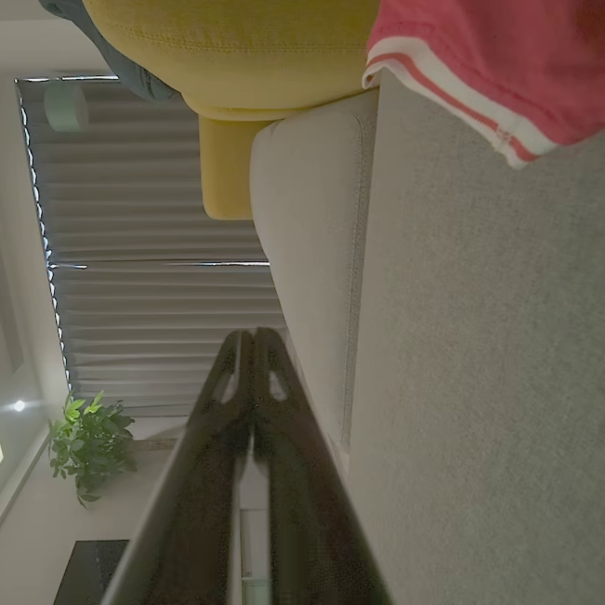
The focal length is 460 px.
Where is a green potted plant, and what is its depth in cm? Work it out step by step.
Pixel: (88, 442)
Edge pixels: (53, 471), (124, 415)
Apparent span = √((124 − 53)² + (471 − 415)²) = 90 px
Real span ≈ 73.3 cm
Distance = focal length × real span ÷ apparent span = 460 × 73.3 ÷ 90 = 374.6 cm
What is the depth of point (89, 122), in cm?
348.5
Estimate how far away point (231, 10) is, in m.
0.460
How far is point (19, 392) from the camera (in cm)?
404.2
